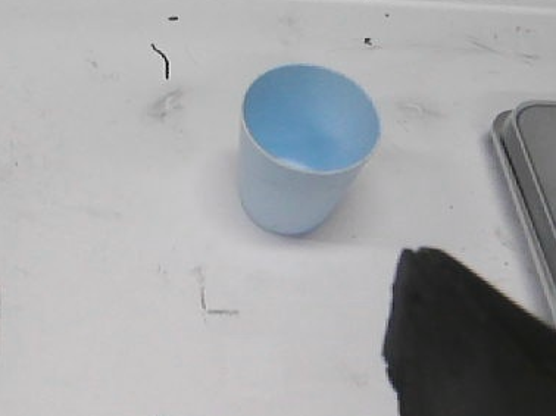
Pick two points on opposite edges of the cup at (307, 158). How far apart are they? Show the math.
Actual size ≈ 9.8 cm
Edge pixels: (303, 232), (313, 65)
Apparent size = √((313 - 303)² + (232 - 65)²) = 167 px
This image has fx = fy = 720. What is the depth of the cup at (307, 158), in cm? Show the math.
Distance from the camera = focal length × actual size / apparent size = 720 × 9.8 / 167 = 42.3 cm
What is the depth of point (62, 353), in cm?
37.3
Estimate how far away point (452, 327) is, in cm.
9.6
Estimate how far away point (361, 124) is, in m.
0.40
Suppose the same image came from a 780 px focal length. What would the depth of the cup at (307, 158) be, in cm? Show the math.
Distance from the camera = focal length × actual size / apparent size = 780 × 9.8 / 167 = 45.8 cm
